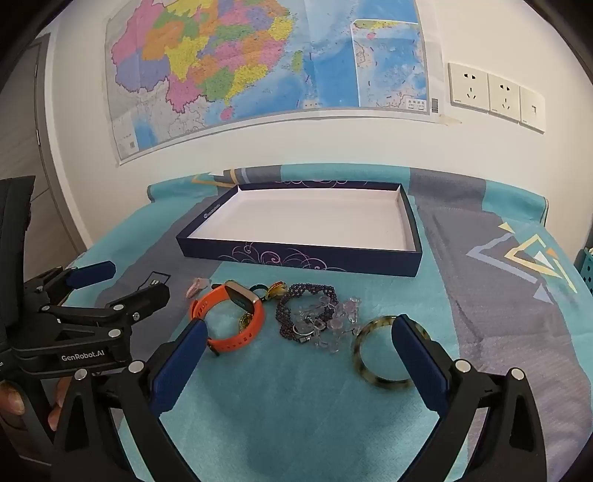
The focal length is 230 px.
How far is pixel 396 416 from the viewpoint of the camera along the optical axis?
0.361 ft

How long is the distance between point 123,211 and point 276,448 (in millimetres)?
951

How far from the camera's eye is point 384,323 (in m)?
0.17

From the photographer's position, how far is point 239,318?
0.647 ft

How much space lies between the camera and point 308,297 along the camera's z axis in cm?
20.8

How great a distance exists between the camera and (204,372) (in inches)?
6.02

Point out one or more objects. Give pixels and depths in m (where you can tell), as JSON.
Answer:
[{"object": "mottled bangle", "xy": [365, 356]}, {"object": "dark beaded bracelet", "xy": [287, 315]}, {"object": "clear crystal bracelet", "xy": [341, 323]}, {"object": "orange watch", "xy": [232, 319], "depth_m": 0.197}, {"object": "empty dark-blue box", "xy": [297, 258], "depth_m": 0.235}]

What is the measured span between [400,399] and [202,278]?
9.13 inches

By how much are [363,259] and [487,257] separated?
0.563ft

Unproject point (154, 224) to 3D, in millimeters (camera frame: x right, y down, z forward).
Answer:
(-301, -65, 404)

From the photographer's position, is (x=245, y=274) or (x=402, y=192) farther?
(x=402, y=192)

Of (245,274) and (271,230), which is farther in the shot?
(271,230)

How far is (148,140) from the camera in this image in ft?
1.61

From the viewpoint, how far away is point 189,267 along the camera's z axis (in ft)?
0.88

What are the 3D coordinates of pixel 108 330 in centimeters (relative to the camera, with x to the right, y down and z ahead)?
(-9.7, 3.8, 8.2)

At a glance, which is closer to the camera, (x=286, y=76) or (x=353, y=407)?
(x=353, y=407)

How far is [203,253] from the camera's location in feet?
0.89

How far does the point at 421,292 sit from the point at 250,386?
170mm
